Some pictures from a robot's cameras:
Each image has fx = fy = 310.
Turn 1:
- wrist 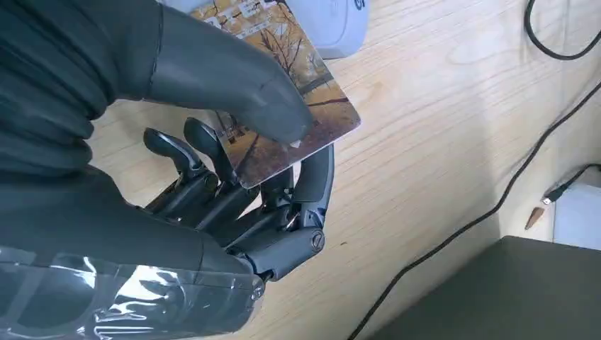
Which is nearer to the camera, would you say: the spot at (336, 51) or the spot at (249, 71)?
The spot at (249, 71).

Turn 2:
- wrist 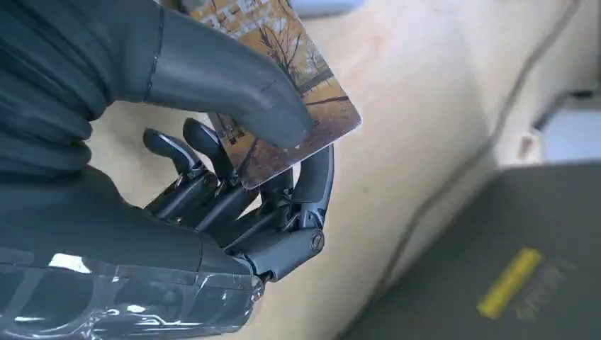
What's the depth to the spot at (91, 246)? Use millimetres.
~76mm.

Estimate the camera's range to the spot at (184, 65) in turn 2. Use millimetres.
~76mm.

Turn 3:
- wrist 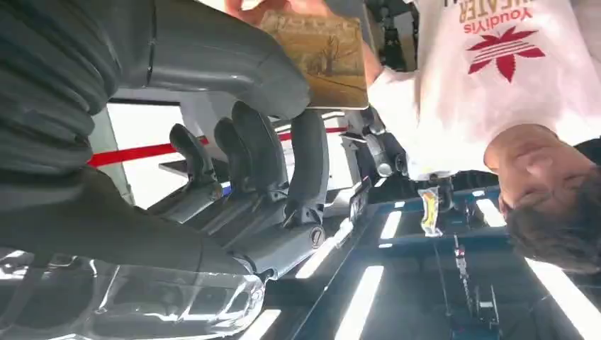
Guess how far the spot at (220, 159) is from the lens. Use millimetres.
~1289mm.

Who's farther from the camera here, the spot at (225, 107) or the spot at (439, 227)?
The spot at (439, 227).

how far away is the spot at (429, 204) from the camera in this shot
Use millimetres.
~1990mm.

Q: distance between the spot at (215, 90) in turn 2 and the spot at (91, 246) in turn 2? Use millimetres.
~51mm.

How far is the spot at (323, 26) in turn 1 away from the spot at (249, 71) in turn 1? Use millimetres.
~122mm.

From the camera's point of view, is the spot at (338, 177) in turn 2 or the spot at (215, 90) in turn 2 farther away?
The spot at (338, 177) in turn 2.

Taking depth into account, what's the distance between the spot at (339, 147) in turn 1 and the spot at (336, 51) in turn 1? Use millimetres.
~68mm.

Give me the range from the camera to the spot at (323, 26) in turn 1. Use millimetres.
~180mm.

